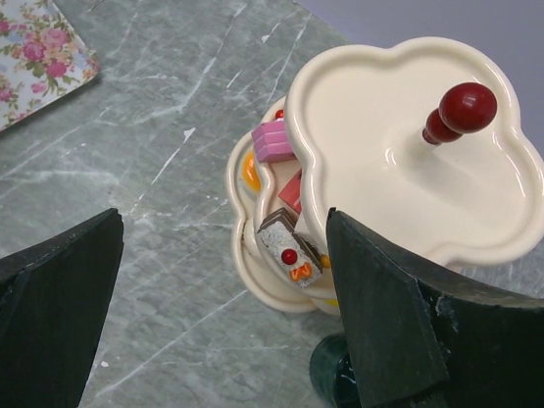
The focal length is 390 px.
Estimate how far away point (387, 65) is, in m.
0.303
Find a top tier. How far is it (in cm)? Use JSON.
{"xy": [460, 202], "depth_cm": 27.8}
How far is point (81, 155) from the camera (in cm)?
48.9
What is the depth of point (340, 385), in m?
0.383
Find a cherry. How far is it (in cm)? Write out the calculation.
Pixel: (469, 106)
Edge pixels: (456, 85), (479, 130)
Size in the image = √((479 − 456)² + (130 − 85)²) = 51 px
Real size ≈ 2.9 cm
Depth = focal length × real size / size in the image = 390 × 2.9 / 51 = 22.2 cm
